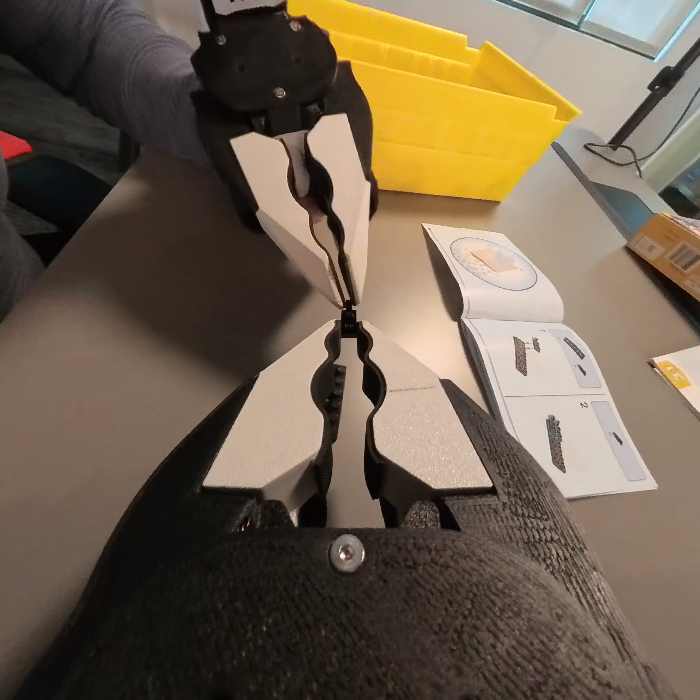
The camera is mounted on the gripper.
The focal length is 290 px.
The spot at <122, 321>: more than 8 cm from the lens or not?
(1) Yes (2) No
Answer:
(1)
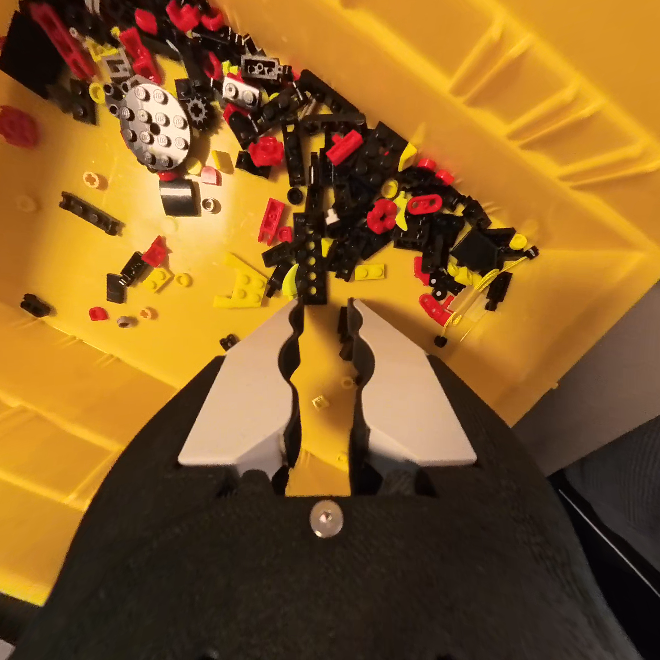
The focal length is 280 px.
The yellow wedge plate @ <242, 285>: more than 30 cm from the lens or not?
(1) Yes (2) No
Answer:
(2)
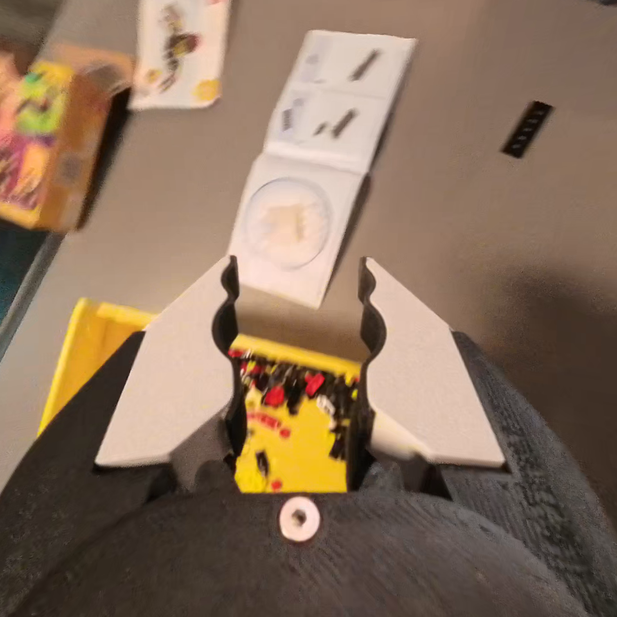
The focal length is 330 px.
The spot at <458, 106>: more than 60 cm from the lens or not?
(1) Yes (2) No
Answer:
(2)
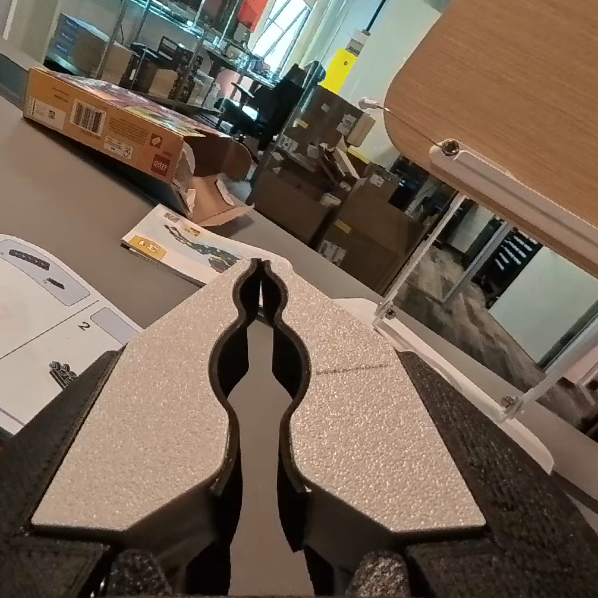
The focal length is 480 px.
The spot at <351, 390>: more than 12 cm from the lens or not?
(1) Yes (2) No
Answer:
(2)
